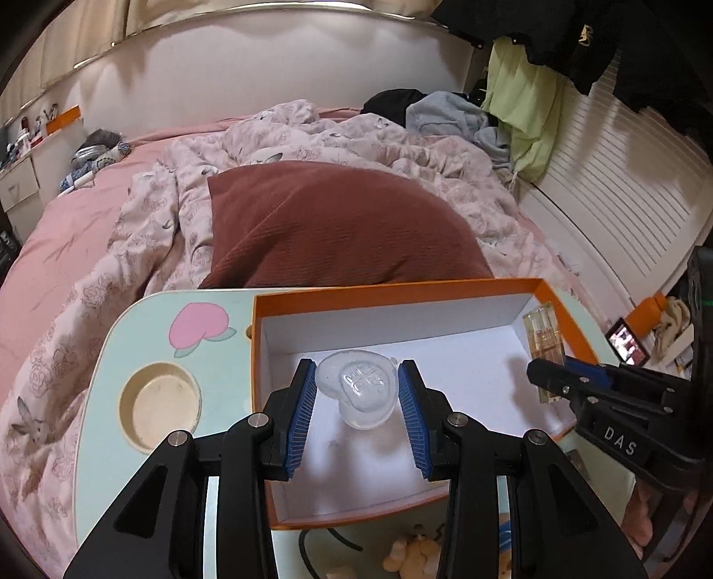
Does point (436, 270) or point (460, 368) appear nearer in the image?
point (460, 368)

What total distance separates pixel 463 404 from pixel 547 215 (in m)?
0.83

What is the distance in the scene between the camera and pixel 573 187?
22.91 inches

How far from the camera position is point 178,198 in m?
0.43

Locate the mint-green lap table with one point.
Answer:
(103, 379)

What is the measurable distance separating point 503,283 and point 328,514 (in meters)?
0.21

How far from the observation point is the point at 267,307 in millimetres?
159

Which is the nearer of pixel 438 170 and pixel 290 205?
pixel 290 205

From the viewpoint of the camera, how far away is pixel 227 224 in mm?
294

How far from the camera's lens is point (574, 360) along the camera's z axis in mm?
144

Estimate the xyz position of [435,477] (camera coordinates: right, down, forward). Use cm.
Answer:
(2.3, 5.0, 6.2)

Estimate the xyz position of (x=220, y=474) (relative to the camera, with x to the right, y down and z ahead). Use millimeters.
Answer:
(-33, 43, 51)

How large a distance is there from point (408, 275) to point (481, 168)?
748 millimetres

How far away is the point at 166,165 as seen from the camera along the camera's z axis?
56.0cm

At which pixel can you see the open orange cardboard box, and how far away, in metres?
(481,285), 0.198 metres

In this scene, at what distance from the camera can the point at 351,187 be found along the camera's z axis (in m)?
0.26

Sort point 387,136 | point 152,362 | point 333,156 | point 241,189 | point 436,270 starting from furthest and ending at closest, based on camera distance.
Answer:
point 387,136 → point 333,156 → point 241,189 → point 436,270 → point 152,362

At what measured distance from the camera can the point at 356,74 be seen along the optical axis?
860mm

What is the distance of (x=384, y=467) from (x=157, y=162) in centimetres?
90.4
